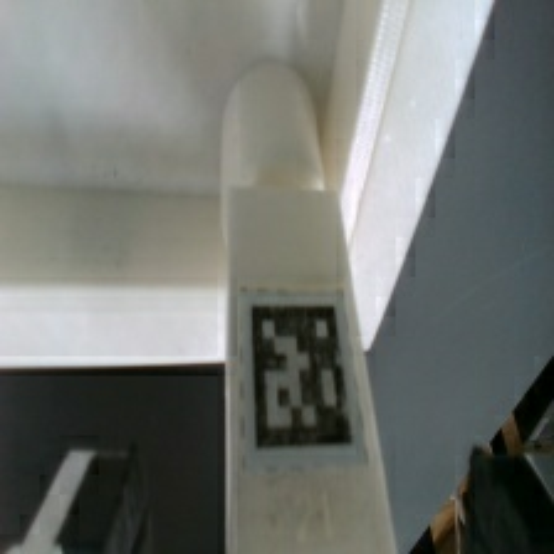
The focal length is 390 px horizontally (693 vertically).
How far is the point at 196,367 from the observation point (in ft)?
0.682

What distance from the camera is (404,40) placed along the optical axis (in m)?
0.095

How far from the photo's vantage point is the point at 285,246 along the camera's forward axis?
10.0cm

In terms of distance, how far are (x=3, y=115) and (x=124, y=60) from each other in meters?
0.042

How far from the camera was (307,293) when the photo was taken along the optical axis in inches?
3.74

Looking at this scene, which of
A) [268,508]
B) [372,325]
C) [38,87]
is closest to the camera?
[268,508]

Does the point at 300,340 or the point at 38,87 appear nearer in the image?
the point at 300,340

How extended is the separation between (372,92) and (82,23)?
0.274ft

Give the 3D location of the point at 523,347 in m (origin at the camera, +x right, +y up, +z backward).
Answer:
(0.143, -0.025, -0.232)

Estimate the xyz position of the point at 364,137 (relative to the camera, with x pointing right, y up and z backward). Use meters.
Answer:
(0.023, 0.021, -0.107)

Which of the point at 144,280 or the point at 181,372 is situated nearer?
the point at 144,280

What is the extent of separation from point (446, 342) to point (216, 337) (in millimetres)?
140

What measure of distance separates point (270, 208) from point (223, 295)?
3.8cm

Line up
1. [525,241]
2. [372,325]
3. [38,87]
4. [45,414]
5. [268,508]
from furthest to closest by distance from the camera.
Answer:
[45,414], [525,241], [372,325], [38,87], [268,508]

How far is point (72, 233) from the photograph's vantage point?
133 mm

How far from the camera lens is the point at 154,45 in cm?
11.9

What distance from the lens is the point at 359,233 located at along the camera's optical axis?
12.5cm

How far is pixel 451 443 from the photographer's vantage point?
287 millimetres

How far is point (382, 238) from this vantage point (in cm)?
12.8

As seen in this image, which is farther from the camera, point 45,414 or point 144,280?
point 45,414

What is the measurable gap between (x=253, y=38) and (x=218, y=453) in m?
0.176

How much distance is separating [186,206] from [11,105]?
5.7 centimetres

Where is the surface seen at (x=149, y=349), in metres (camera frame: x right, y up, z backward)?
(-0.048, -0.016, -0.144)
